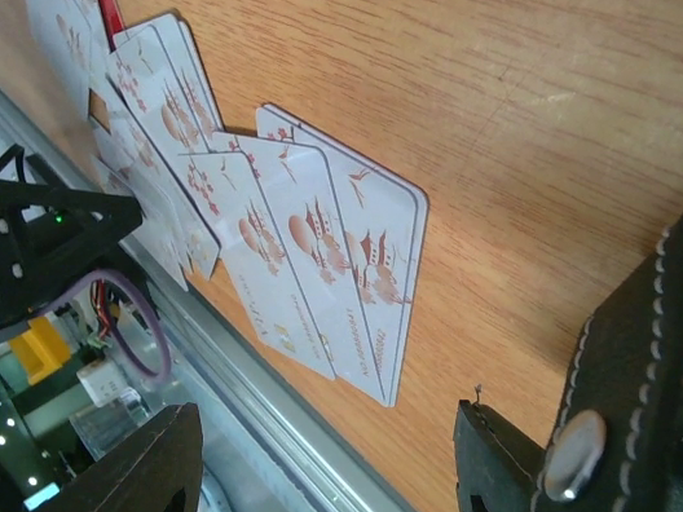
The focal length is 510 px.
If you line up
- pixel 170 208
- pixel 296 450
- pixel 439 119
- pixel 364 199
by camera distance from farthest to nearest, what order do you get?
pixel 296 450, pixel 170 208, pixel 364 199, pixel 439 119

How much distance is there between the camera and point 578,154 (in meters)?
0.074

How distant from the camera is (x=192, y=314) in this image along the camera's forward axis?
29.2cm

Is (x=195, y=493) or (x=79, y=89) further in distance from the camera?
(x=79, y=89)

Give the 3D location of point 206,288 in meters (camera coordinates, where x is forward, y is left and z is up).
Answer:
(0.251, 0.067, -0.016)

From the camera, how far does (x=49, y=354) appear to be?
2.711ft

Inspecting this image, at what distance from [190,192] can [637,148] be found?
15.9 cm

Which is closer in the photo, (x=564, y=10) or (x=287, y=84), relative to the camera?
(x=564, y=10)

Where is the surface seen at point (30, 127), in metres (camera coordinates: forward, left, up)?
(0.415, 0.262, 0.108)

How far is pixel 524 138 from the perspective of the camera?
8.0cm

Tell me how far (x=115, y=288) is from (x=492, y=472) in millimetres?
350

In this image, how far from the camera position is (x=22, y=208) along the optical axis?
9.09 inches

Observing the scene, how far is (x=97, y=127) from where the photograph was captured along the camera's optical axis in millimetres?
250

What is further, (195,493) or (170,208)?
(170,208)

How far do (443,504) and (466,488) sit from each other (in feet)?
0.286

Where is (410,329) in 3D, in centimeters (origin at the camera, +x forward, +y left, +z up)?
(13.1, -1.8, -1.9)

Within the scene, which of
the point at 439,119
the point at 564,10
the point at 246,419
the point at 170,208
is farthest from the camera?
the point at 246,419

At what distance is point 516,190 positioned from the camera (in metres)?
0.086

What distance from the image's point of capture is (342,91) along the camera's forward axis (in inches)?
4.14

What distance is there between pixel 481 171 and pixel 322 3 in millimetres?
45

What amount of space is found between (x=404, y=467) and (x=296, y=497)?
0.501ft

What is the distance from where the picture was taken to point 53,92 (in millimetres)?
286
